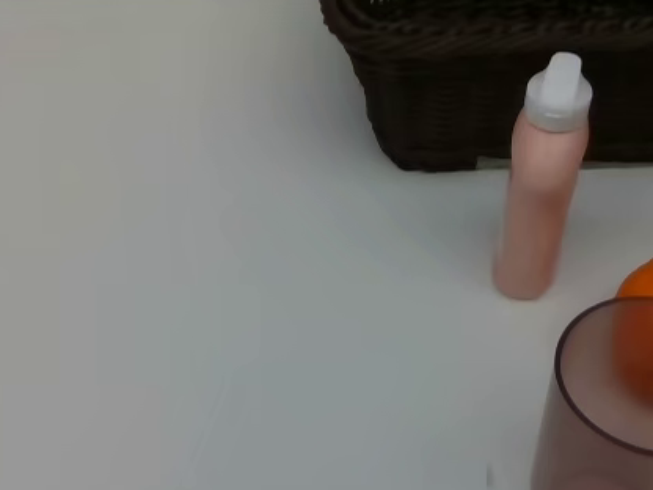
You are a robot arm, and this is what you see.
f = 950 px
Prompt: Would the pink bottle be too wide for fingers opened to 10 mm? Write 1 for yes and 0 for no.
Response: 1

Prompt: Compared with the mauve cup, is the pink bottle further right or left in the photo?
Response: left

